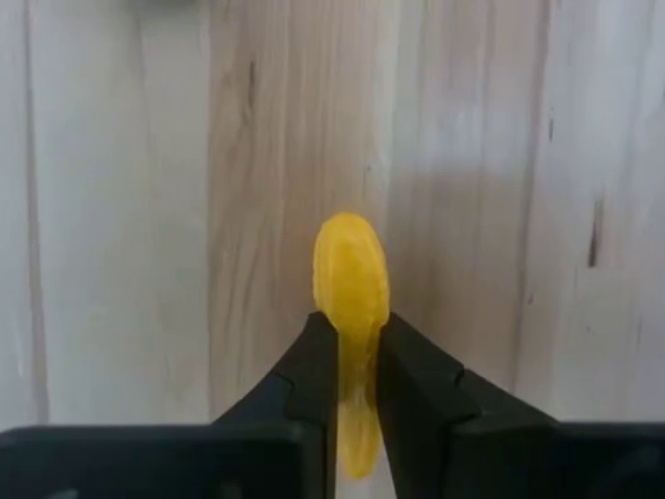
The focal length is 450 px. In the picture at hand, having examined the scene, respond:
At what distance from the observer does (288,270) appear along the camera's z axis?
0.109 m

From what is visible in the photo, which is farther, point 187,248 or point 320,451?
point 187,248

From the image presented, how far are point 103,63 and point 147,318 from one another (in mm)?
62

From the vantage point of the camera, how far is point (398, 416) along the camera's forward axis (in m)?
0.083

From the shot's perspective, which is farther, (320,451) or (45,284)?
(45,284)

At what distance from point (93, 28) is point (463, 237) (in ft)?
0.326

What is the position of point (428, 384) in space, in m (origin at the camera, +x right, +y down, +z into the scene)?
(0.015, 0.021, 0.070)

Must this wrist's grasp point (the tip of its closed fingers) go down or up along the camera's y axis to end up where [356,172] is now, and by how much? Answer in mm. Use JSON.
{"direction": "up", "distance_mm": 37}

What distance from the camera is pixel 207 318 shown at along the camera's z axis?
11.1 cm

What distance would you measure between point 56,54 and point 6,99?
1.6cm

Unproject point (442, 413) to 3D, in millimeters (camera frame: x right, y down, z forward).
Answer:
(15, 23, 62)

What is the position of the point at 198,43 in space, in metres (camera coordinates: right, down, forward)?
(-0.031, -0.047, 0.102)

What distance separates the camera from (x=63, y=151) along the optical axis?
0.104m

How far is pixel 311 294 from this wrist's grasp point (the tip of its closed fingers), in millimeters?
13

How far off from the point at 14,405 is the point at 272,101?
10.3cm

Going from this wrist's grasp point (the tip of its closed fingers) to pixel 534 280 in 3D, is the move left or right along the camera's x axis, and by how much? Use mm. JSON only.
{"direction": "right", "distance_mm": 44}

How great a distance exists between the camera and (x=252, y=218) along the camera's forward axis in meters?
0.107

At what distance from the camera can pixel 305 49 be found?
0.336ft

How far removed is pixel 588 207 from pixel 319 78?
7.0 centimetres

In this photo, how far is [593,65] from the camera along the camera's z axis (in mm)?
104

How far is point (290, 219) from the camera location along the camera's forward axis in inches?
4.24

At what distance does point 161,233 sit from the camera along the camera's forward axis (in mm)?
108

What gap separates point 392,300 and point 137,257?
0.063 meters

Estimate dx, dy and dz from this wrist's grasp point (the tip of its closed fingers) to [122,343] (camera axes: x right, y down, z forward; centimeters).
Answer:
(-5.8, 0.5, 0.2)

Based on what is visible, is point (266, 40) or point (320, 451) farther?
point (266, 40)
